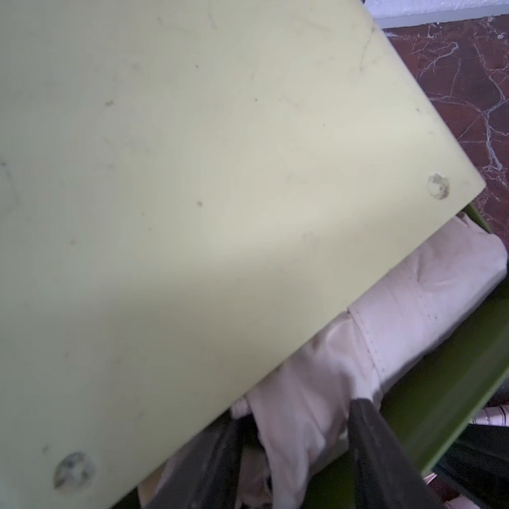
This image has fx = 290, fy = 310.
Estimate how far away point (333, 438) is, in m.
0.097
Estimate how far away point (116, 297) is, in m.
0.080
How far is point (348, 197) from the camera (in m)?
0.100
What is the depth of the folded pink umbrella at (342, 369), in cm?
11.2
